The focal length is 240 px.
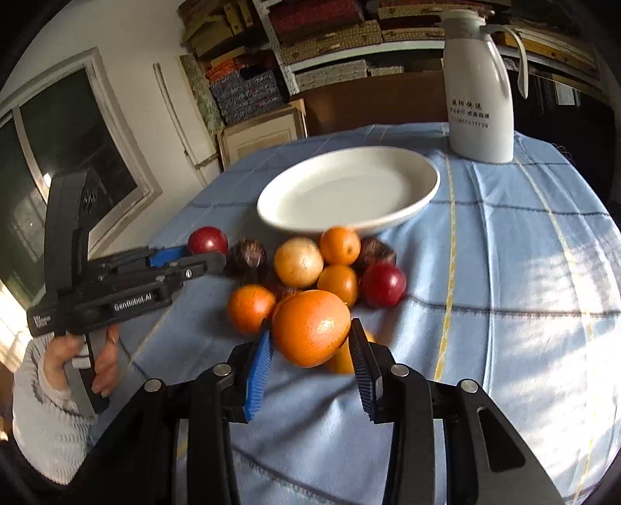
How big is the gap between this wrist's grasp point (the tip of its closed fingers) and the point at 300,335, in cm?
2.8

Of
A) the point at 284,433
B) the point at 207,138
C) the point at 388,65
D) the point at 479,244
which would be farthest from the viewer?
the point at 207,138

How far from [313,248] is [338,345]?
0.113 metres

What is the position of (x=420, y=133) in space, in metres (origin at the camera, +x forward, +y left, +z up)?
(0.478, -0.265, 0.321)

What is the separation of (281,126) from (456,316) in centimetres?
134.1

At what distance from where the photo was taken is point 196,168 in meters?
1.352

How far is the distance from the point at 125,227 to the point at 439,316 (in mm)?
1419

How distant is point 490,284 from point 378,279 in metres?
0.111

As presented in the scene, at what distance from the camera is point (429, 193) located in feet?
0.761

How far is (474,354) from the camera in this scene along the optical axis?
0.139 metres

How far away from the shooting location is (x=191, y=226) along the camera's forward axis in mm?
458

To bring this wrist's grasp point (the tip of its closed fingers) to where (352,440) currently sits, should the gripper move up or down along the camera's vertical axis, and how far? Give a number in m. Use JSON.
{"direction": "down", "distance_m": 0.079}

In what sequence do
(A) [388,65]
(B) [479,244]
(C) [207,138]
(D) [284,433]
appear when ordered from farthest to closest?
(C) [207,138]
(A) [388,65]
(B) [479,244]
(D) [284,433]

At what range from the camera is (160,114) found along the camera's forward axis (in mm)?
1014

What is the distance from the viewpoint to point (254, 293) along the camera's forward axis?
197 millimetres

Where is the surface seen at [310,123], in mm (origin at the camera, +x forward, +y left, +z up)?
(1166, 13, 785)

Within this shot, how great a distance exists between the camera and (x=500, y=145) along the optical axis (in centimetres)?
28.5

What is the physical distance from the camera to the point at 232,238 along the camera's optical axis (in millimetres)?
361

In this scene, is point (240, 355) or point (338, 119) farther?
point (338, 119)

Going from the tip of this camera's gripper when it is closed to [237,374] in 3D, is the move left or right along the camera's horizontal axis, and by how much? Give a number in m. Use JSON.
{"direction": "left", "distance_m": 0.028}

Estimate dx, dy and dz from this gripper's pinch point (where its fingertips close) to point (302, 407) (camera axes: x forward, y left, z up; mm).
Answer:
(23, 9, -68)

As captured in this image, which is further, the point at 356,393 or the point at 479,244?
the point at 479,244

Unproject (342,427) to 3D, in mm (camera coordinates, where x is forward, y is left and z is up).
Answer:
(133, -20, -110)

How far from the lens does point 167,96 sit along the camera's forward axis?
1.000 m

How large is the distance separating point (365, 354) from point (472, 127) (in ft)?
1.410

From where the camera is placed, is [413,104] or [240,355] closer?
[240,355]

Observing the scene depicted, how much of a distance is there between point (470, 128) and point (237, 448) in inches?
20.91
